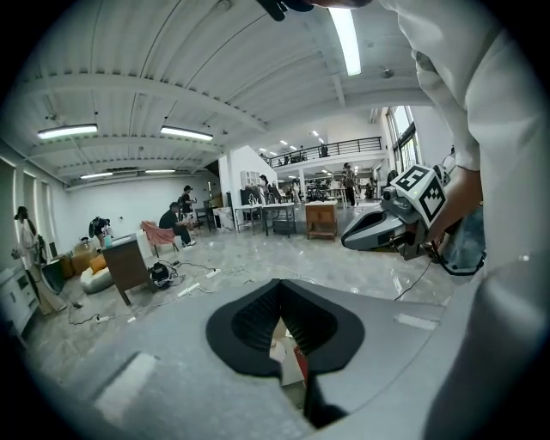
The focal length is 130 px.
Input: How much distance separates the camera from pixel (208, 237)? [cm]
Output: about 360.6 cm
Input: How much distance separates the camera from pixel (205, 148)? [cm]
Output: about 353.0 cm
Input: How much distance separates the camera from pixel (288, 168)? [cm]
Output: about 845.1 cm
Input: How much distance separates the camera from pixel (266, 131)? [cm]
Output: about 296.2 cm
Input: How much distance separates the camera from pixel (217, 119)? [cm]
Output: about 239.5 cm
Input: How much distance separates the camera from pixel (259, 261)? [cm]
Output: about 203.9 cm
